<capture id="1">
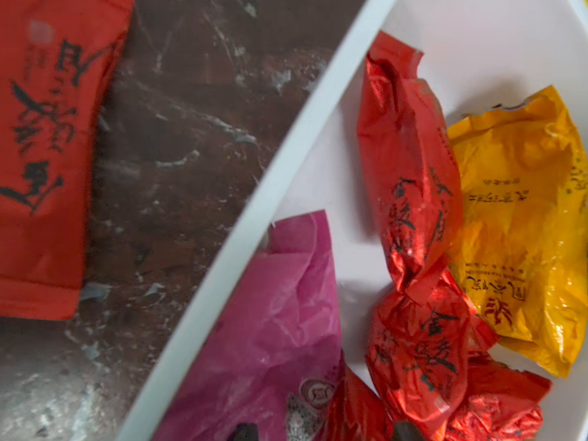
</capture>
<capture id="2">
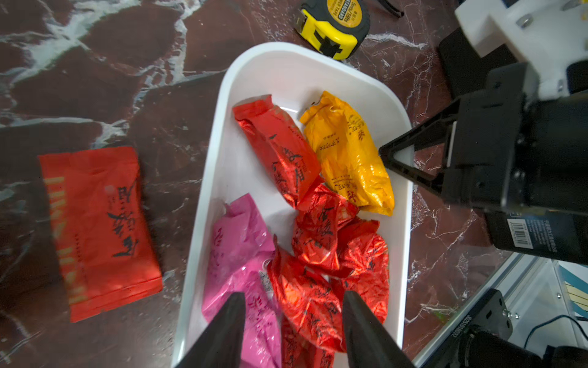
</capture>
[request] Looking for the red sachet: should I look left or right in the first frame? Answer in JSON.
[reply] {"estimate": "right"}
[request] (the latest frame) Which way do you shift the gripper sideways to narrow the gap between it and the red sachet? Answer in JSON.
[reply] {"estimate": "left"}
